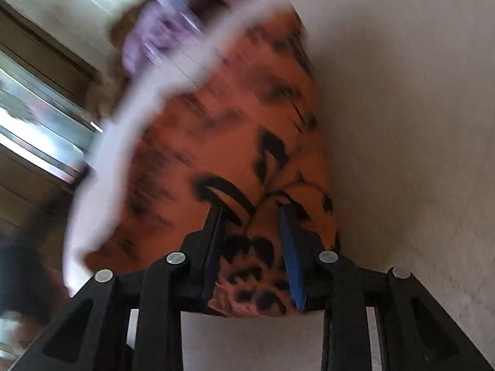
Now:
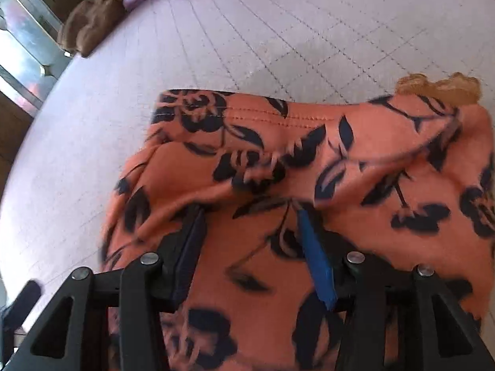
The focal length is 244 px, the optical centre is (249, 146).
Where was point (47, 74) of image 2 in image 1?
[81, 151]
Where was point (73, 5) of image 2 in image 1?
[85, 89]
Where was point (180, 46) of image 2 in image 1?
[170, 83]
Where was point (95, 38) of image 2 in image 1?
[114, 104]
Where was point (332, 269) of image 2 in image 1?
on the gripper
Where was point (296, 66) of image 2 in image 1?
hidden
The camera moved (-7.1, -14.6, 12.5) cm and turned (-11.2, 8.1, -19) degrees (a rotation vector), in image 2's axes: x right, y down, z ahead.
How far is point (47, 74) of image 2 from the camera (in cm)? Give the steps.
In image 1: (81, 151)
Lens distortion: too large to triangulate
Depth by eye ~ 65.7 cm
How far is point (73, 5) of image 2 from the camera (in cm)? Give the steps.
In image 1: (85, 89)
Lens distortion: too large to triangulate
Depth by eye ~ 66.9 cm
